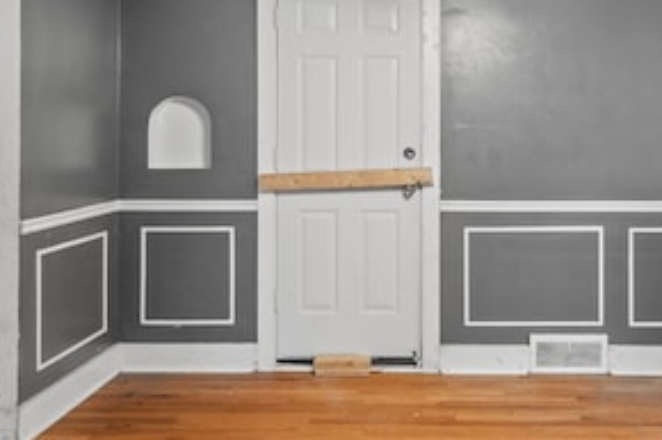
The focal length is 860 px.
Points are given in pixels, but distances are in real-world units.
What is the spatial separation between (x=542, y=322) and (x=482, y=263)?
46 centimetres

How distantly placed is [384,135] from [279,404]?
153 cm

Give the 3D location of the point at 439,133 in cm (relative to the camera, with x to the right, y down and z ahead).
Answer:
(60, -47, 466)

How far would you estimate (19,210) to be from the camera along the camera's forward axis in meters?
3.78

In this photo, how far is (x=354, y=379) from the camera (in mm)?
4609

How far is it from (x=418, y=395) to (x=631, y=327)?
1.25 meters

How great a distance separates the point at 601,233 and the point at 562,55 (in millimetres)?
986

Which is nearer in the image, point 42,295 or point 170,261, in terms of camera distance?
point 42,295

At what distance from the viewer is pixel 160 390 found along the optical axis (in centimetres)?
452

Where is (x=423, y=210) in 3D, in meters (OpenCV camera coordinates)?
(0.51, -0.05, 4.68)

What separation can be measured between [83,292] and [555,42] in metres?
2.75

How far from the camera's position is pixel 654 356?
177 inches

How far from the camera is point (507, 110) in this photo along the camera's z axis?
4596mm

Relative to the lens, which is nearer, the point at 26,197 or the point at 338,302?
the point at 26,197

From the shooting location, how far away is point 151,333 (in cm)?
491

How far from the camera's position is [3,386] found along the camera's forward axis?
12.4ft

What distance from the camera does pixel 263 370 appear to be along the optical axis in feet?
15.8

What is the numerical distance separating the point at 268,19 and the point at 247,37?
151 millimetres

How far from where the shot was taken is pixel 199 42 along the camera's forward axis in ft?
15.8

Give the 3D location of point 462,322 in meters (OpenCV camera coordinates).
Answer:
(0.73, 0.56, 4.68)
